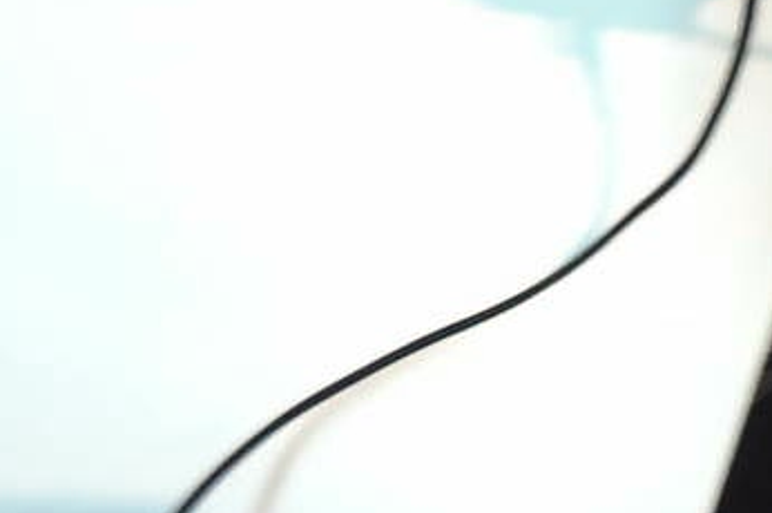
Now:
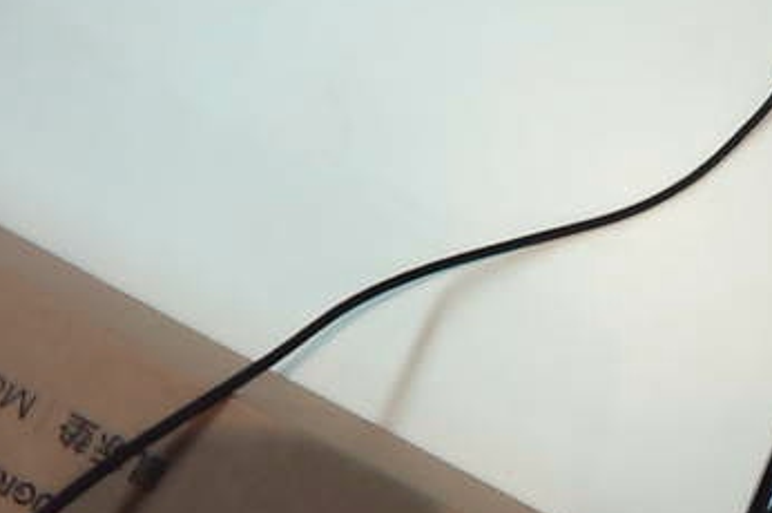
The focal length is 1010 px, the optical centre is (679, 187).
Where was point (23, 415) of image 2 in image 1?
out of view
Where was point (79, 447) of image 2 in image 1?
out of view
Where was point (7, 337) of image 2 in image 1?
out of view
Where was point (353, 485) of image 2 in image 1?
out of view
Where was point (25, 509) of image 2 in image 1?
out of view
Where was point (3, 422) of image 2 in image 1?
out of view
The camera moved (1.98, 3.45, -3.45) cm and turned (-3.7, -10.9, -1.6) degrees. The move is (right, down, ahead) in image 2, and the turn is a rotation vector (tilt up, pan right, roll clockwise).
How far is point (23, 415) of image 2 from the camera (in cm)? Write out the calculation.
In image 1: out of view, so can't triangulate
Depth by eye ≈ 25.4 cm
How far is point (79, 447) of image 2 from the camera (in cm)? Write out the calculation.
In image 1: out of view, so can't triangulate
Depth by eye ≈ 25.5 cm
